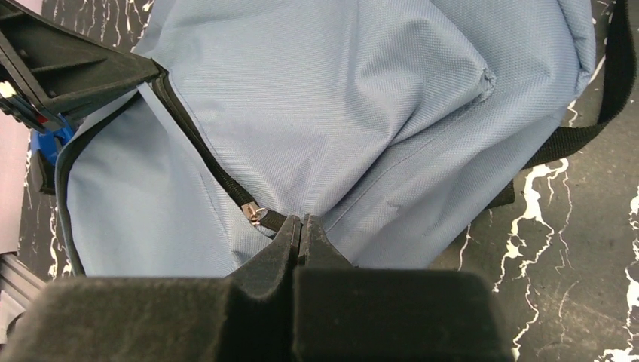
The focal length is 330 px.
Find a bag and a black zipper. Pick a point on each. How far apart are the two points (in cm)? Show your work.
Bag: pixel (360, 113), depth ≈ 17.2 cm
Black zipper: pixel (264, 218), depth ≈ 17.5 cm
Offset across the image ≈ 7.5 cm
Depth offset = 17.5 − 17.2 = 0.3 cm
Straight-line distance = √(offset across the image² + depth offset²) = √(7.5² + 0.3²) = 7.5 cm
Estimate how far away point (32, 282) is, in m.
0.54
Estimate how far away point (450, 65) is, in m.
0.15
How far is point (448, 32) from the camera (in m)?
0.15
